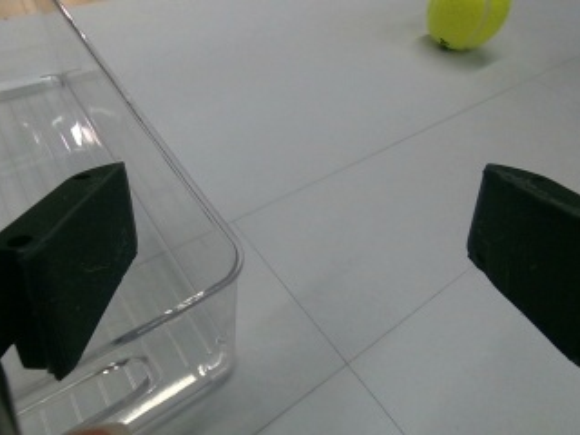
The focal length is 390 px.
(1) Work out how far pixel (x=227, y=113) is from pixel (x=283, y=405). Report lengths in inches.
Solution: 7.5 inches
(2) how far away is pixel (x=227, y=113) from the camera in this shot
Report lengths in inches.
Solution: 10.6 inches
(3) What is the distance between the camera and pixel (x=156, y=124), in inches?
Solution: 10.0 inches
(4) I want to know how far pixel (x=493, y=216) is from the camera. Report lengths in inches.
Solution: 3.5 inches
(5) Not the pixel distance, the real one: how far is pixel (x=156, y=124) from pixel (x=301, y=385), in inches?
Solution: 7.3 inches
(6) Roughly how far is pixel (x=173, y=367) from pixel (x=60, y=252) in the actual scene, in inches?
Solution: 4.0 inches
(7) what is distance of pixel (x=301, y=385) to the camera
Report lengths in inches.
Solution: 6.2 inches
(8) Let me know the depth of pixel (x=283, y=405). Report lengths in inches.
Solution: 6.0 inches
